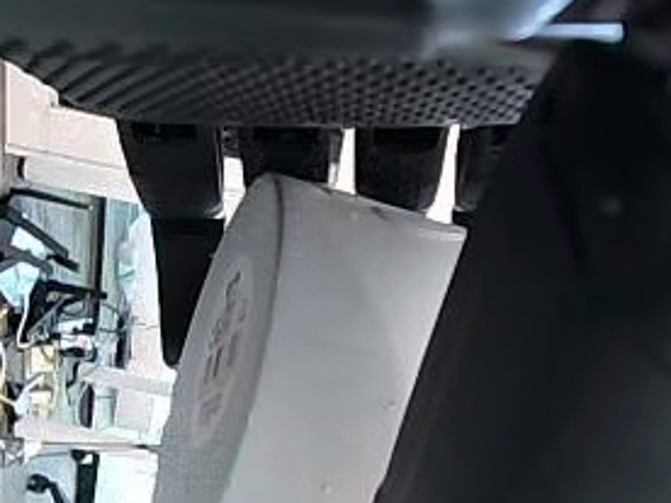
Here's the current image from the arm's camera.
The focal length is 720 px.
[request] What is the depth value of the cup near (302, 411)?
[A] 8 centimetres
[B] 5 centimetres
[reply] A
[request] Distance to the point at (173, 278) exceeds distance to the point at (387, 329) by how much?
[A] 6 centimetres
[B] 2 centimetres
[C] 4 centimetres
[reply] A
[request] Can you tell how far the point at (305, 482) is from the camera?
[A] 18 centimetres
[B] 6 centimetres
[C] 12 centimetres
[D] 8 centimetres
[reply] D
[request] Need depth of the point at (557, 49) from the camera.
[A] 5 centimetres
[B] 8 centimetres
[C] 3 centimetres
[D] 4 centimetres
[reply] A
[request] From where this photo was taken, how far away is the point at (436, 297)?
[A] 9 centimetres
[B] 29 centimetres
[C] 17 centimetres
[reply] A
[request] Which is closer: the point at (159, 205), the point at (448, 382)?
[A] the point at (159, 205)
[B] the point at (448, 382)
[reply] B
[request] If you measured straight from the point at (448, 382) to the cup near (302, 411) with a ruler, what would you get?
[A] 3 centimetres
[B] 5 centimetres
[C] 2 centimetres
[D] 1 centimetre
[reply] A
